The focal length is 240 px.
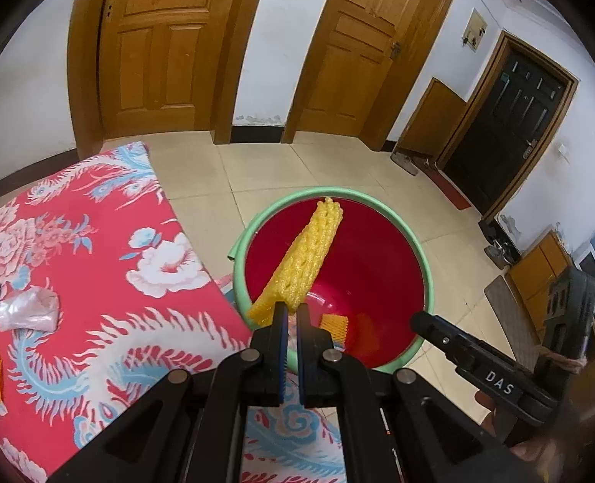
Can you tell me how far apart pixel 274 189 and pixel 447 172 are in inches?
86.46

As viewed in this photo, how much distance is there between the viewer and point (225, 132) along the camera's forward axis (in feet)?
4.171

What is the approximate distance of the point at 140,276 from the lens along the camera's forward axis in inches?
6.16

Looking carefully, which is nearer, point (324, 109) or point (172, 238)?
point (172, 238)

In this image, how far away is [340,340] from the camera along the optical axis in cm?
42.1

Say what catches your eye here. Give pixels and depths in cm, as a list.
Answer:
- red basin [378,263]: 36.0 cm

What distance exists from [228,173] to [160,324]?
1.144m

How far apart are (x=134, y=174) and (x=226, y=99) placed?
1150mm

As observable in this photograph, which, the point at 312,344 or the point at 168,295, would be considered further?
the point at 168,295

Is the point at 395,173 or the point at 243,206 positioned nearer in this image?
the point at 243,206

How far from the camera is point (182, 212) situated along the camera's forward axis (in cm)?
92.6

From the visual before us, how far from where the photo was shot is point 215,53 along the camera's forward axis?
39.27 inches

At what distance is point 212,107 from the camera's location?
50.62 inches

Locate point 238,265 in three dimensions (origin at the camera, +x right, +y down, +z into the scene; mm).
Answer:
(-59, 23, 230)

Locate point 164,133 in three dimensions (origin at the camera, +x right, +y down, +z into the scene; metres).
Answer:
(-0.875, -0.719, 1.266)

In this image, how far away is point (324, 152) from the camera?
1.592 metres

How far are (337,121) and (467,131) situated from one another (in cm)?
155.2

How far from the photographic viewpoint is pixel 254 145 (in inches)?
55.42
